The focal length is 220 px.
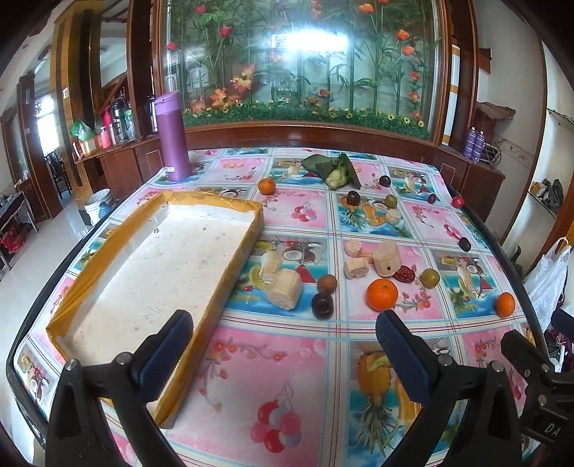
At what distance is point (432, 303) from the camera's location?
218 mm

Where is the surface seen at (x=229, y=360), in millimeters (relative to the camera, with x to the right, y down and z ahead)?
(-49, 103, 178)

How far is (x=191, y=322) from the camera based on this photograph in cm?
10.7

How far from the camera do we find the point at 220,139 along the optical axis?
1217mm

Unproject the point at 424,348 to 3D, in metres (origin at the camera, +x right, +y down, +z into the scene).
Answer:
(0.057, 0.041, 0.069)

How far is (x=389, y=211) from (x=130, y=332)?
0.408 meters

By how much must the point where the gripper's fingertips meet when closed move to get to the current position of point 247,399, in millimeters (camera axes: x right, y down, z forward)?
(-30, 91, 20)

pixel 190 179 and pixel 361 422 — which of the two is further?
pixel 190 179

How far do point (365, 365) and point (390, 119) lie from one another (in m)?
1.405

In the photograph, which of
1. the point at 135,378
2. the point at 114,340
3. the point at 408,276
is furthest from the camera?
the point at 408,276

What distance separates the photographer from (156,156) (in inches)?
49.18

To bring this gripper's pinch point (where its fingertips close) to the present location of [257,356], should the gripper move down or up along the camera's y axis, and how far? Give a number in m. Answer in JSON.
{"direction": "down", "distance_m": 0.064}

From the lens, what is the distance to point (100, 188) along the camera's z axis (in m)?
1.511

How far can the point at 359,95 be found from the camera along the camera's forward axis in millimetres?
1042

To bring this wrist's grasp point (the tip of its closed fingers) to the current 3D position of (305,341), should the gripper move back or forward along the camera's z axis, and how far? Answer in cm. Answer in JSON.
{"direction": "forward", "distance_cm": 6.4}

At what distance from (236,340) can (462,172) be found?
1.529 metres

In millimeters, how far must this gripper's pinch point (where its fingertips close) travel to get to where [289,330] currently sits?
87

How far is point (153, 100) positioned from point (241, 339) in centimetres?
168.1

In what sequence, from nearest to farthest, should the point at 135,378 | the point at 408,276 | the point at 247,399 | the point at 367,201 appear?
the point at 135,378 < the point at 247,399 < the point at 408,276 < the point at 367,201

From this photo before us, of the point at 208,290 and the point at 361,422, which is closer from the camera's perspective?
the point at 361,422

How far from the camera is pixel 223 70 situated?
3.231 feet

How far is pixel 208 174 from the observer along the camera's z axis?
49.4 centimetres

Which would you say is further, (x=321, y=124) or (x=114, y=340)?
(x=321, y=124)

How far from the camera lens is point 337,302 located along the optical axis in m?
0.228

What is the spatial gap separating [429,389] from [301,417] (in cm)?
12.8

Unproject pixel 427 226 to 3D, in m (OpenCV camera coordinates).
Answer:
(0.262, -0.038, 0.338)

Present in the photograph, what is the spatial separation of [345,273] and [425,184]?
0.396 m
